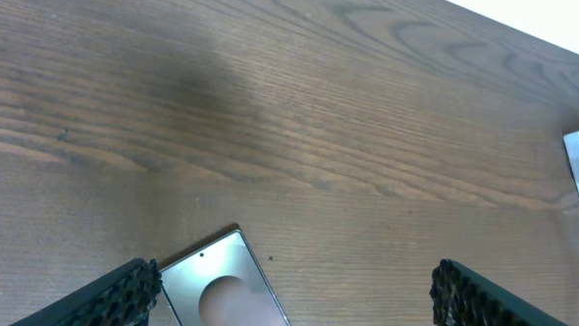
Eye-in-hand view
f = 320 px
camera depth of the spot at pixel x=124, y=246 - 25.9 cm.
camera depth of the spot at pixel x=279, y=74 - 36.3 cm.
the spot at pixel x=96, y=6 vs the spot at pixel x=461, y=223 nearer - The spot at pixel x=96, y=6.
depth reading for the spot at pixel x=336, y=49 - 40.6 cm.
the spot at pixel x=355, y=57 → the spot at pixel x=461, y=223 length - 25.4 cm.
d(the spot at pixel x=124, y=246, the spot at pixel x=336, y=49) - 32.3 cm.
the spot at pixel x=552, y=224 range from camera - 46.8 cm.
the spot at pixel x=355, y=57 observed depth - 41.5 cm.
